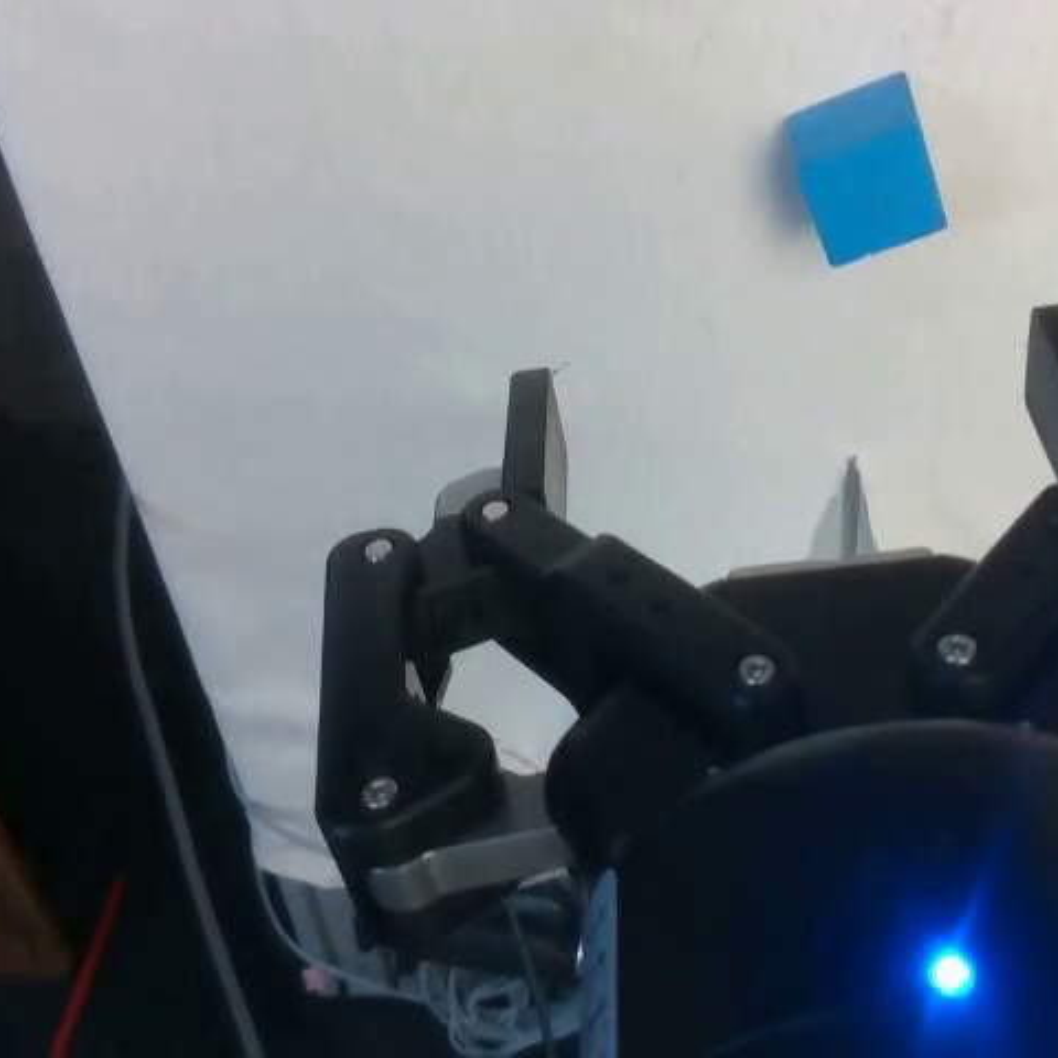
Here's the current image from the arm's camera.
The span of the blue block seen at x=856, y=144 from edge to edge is 5.0 centimetres.
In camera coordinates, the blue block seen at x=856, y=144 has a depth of 52.5 centimetres.
